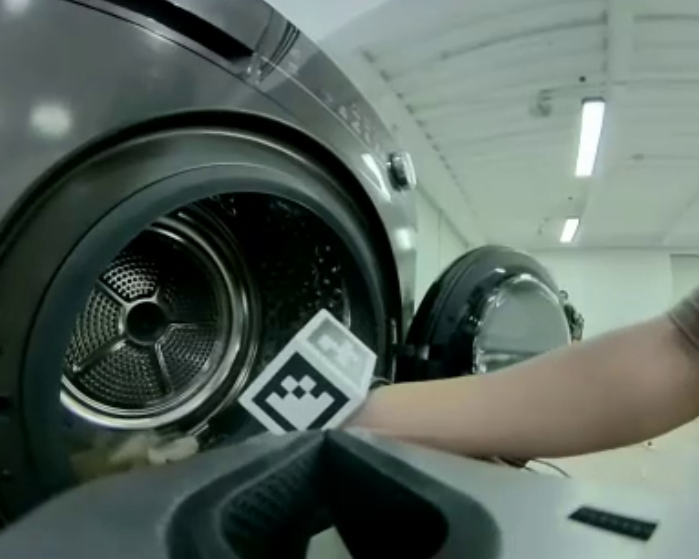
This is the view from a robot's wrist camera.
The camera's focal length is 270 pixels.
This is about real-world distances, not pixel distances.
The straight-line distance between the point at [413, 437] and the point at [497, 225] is 5.63 m.
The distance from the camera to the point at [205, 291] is 0.64 m.
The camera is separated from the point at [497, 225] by 4.95 m.
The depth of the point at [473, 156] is 3.10 m.
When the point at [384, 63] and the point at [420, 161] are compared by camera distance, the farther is the point at [420, 161].
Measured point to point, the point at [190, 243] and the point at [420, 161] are 2.98 m apart.
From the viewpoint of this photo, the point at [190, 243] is 0.59 m away.
